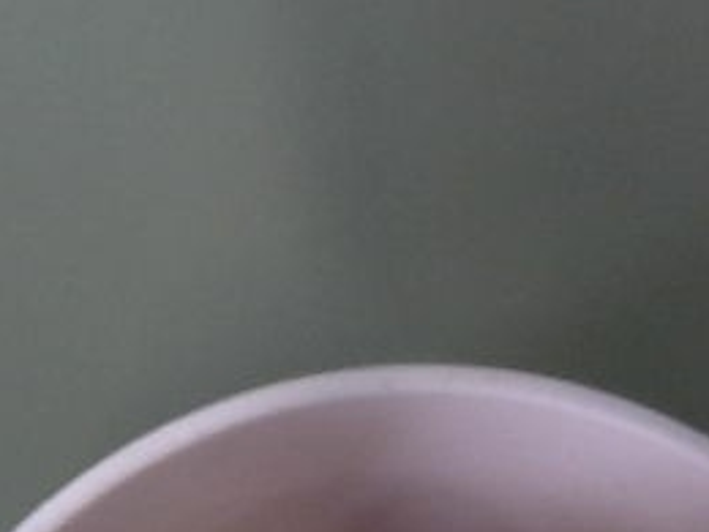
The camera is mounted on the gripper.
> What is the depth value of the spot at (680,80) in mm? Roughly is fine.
221mm
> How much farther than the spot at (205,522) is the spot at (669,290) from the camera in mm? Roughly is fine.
44mm
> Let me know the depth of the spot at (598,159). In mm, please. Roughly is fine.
216mm
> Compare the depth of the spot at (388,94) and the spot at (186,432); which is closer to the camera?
The spot at (186,432)
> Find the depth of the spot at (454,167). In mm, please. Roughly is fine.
214mm
